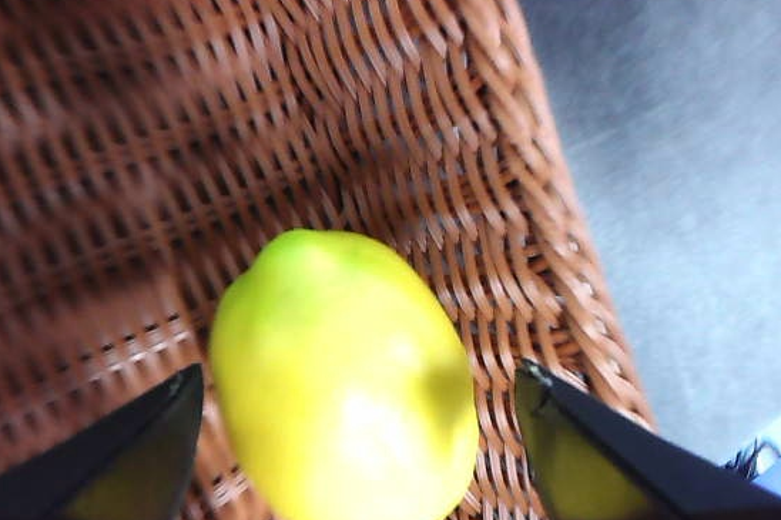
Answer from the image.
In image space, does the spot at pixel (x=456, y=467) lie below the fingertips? yes
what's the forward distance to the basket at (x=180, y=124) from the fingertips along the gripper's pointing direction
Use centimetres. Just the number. 5.0
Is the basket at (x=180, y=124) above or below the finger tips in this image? above
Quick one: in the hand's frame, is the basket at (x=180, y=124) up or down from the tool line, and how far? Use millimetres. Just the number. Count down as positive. -45
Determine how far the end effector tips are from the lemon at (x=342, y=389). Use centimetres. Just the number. 1.1
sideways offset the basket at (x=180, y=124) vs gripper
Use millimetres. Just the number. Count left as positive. 46
